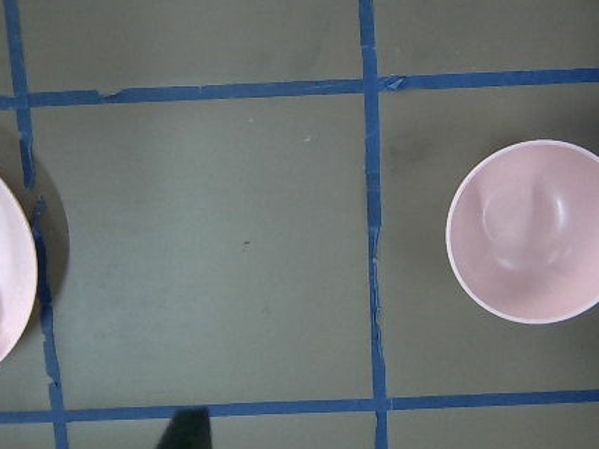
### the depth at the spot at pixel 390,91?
436 mm or so.

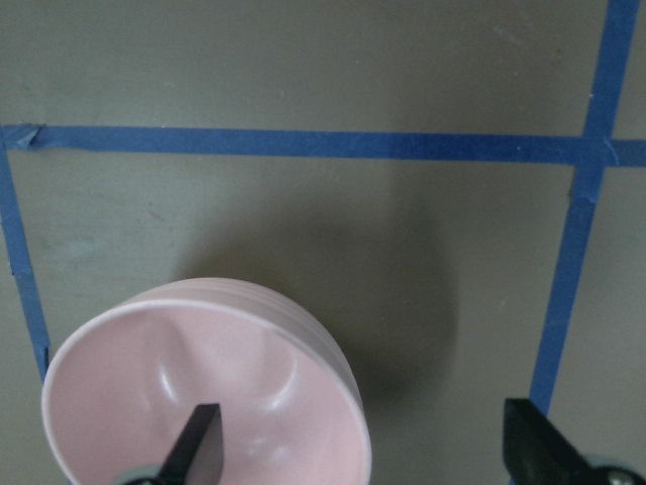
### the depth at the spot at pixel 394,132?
171 mm or so.

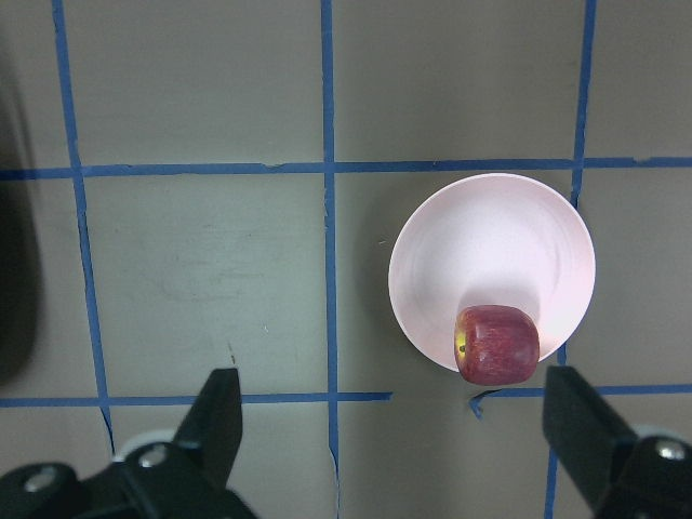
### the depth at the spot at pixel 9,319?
498 mm or so.

